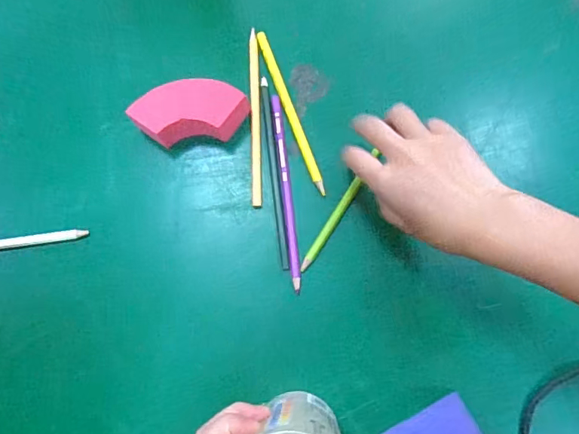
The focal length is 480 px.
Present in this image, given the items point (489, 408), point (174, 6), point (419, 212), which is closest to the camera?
point (419, 212)

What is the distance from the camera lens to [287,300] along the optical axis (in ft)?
1.28

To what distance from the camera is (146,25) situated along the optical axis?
45.9 cm

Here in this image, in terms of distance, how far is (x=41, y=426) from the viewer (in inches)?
15.00

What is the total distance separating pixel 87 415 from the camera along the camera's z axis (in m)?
0.38

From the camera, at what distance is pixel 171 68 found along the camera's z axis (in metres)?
0.45

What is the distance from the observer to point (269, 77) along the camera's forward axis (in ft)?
1.41

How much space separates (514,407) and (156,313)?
29.3cm

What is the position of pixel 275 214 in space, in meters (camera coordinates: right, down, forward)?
(-0.012, -0.002, 0.404)

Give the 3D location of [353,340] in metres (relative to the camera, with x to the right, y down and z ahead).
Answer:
(0.052, 0.100, 0.388)

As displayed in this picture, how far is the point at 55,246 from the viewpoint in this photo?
0.41 m

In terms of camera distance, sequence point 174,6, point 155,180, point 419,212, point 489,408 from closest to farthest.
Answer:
point 419,212 < point 489,408 < point 155,180 < point 174,6

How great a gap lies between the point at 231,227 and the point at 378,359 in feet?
0.53

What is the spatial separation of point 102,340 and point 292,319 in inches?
6.17

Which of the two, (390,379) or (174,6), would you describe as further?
(174,6)

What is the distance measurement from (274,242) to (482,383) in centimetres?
20.0

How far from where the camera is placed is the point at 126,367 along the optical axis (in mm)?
387

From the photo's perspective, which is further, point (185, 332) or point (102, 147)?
point (102, 147)

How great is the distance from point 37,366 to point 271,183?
24.2cm

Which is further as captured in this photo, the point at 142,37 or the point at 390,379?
the point at 142,37

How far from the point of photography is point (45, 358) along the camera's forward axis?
0.39m

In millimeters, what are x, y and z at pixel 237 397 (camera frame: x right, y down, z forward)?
(-41, 142, 379)

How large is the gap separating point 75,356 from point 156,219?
0.13 meters
